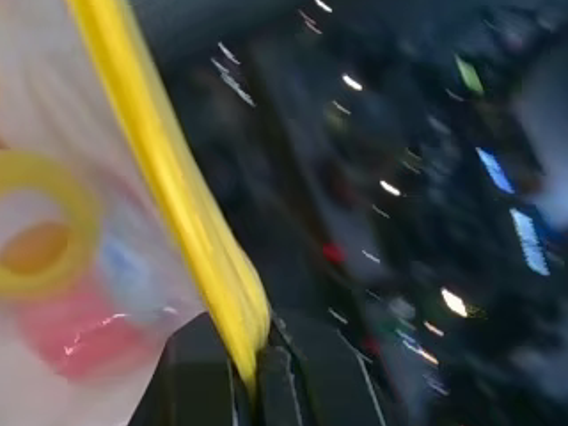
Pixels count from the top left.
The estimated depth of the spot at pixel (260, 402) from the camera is 70 millimetres.
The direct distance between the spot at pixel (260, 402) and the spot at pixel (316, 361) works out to 8 millimetres.
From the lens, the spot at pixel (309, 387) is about 71 millimetres away.
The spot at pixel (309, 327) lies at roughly 81 millimetres from the camera.
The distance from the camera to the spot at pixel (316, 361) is 75 millimetres.
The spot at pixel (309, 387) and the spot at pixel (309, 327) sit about 11 millimetres from each other.
